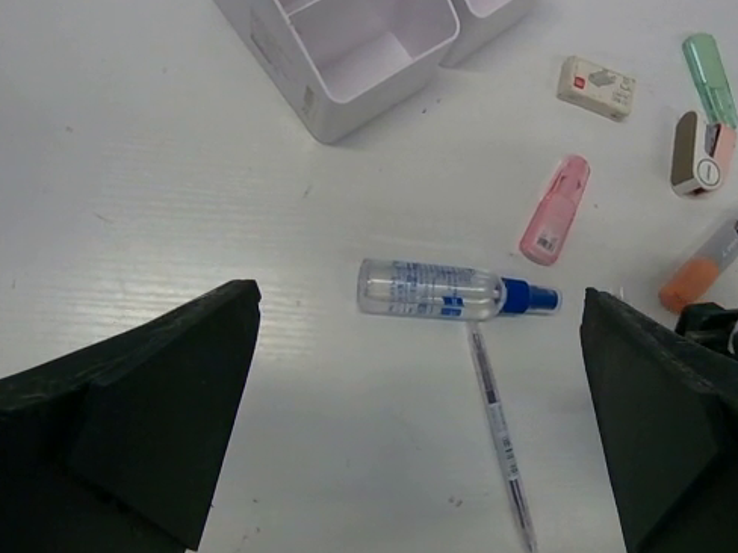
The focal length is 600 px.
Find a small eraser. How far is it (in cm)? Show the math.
Location: (595, 86)
Edge pixels: (560, 75), (632, 102)
Span in pixels = √((632 - 560)² + (102 - 75)²) = 77 px
Physical span ≈ 5.9 cm
Distance = focal length × physical span / span in pixels = 600 × 5.9 / 77 = 46.0 cm
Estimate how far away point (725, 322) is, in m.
0.300
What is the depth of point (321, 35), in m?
0.343
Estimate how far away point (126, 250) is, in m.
0.337
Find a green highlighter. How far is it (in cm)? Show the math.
Location: (711, 80)
Edge pixels: (695, 33), (723, 124)
Span in pixels = √((723 - 695)² + (124 - 33)²) = 95 px
Physical span ≈ 7.9 cm
Distance = focal length × physical span / span in pixels = 600 × 7.9 / 95 = 49.9 cm
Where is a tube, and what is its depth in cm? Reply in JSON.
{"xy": [440, 292], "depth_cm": 36.2}
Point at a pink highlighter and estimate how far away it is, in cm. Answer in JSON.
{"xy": [557, 209], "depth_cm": 41.1}
